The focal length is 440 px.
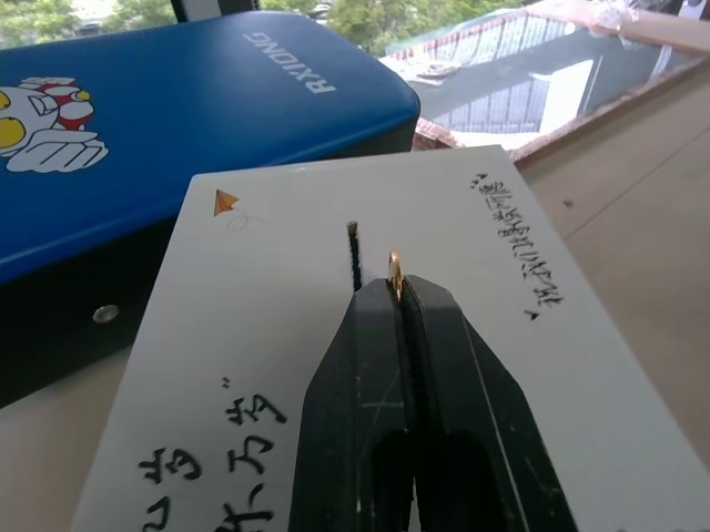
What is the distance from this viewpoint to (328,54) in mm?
294

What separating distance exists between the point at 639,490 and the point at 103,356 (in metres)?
0.223

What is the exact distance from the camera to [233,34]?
11.90 inches

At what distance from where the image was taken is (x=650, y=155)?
0.393 meters

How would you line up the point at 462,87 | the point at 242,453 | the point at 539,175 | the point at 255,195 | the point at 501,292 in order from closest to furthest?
the point at 242,453
the point at 501,292
the point at 255,195
the point at 539,175
the point at 462,87

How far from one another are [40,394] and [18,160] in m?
0.113

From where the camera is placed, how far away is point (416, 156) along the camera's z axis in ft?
0.539

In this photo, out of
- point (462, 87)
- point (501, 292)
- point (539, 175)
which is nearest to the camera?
point (501, 292)

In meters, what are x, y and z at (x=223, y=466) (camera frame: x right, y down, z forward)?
(-0.027, 0.042, 0.090)

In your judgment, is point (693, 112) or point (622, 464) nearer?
point (622, 464)

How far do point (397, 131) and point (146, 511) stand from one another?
22.4cm

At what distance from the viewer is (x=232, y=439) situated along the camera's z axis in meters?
0.093

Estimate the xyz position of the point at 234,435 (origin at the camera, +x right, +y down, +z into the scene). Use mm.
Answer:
(-26, 37, 94)

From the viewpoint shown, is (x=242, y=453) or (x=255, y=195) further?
(x=255, y=195)

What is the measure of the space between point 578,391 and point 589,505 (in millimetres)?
25

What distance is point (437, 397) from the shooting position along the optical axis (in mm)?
63

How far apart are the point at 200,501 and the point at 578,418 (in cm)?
8.2

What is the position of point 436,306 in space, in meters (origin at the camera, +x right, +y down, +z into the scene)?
(0.015, 0.008, 0.084)

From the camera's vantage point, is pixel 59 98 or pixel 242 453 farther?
pixel 59 98

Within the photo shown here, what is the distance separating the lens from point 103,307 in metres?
0.199

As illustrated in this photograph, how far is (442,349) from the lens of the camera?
0.070m

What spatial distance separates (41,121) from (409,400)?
25.3 cm

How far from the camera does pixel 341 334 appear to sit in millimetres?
78
